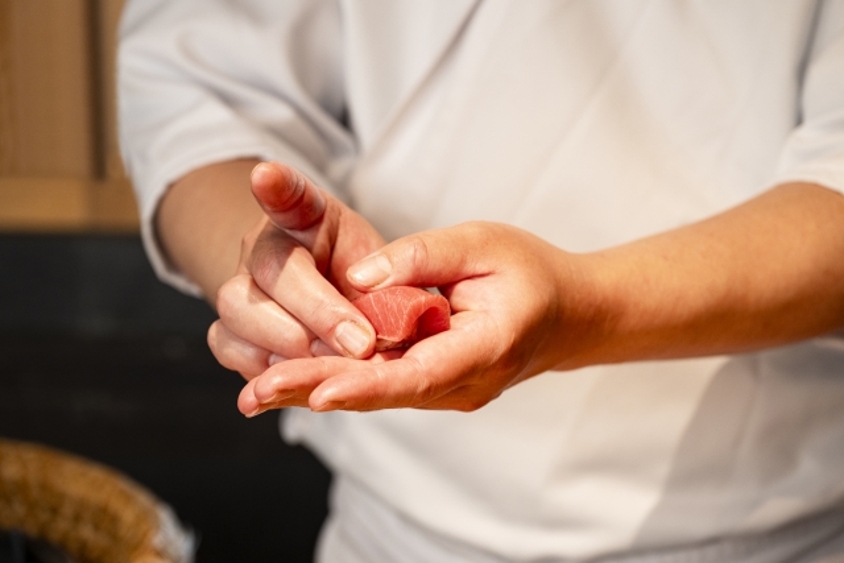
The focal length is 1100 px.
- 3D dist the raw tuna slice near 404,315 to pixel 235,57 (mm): 296
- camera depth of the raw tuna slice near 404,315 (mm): 531
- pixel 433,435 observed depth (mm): 736
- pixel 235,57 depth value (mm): 745
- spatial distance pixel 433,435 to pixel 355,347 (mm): 223
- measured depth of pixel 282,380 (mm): 487
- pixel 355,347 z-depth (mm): 528
